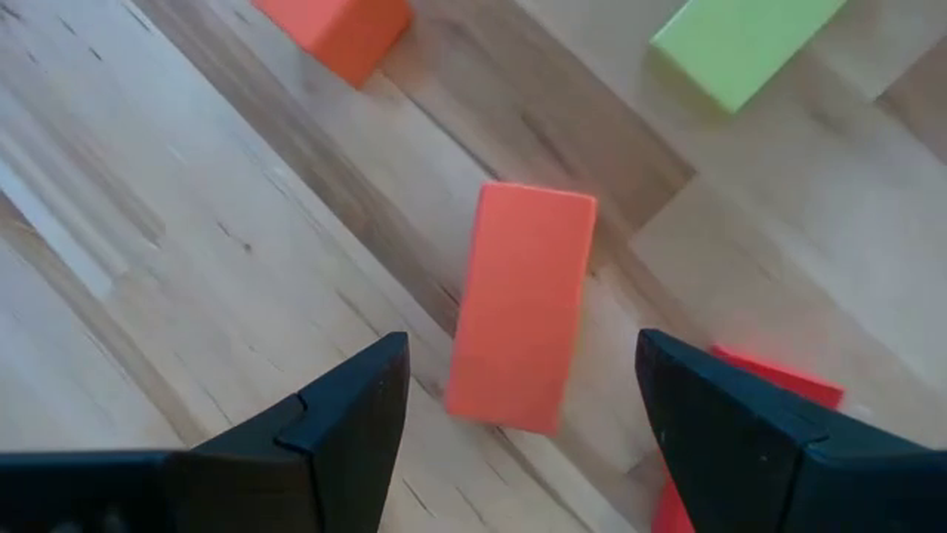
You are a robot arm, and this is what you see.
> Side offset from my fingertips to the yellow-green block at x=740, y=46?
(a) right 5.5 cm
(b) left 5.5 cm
a
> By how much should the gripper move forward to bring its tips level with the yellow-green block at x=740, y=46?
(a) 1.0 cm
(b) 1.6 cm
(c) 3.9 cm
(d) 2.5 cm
c
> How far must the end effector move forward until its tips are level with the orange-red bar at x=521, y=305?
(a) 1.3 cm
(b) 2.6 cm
a
